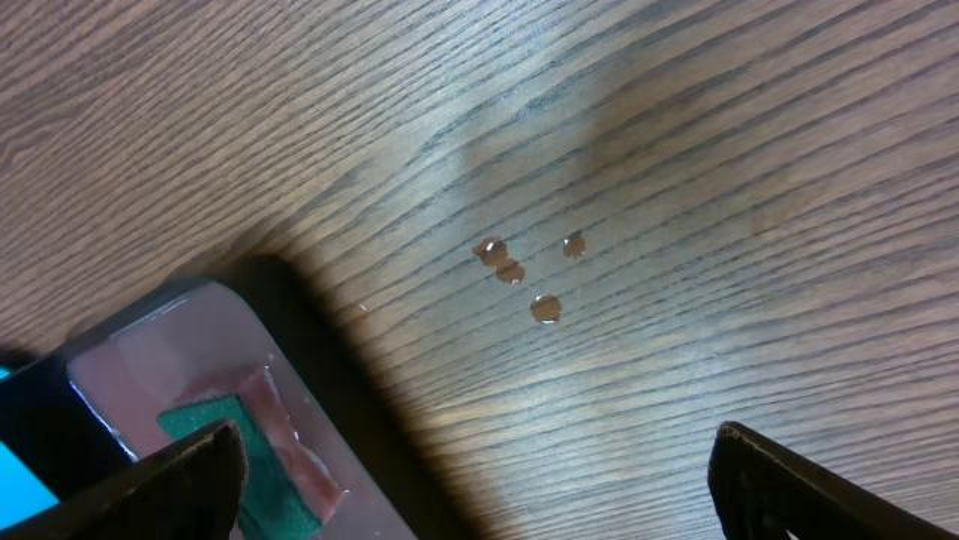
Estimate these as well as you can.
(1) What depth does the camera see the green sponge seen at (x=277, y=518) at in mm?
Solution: 251 mm
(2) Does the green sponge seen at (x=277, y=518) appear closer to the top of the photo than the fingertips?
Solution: No
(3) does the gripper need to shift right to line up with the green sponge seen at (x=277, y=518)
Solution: No
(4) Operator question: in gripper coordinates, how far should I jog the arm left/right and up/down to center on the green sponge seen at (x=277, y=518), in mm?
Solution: Left by 103 mm, then down by 151 mm
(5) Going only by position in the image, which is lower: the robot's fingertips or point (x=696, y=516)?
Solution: Point (x=696, y=516)
